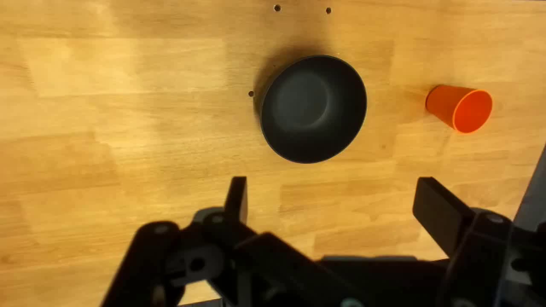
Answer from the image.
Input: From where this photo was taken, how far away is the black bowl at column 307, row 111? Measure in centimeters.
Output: 54.4 centimeters
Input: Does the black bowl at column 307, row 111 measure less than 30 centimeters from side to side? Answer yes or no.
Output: yes
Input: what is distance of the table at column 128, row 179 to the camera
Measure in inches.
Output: 20.9 inches
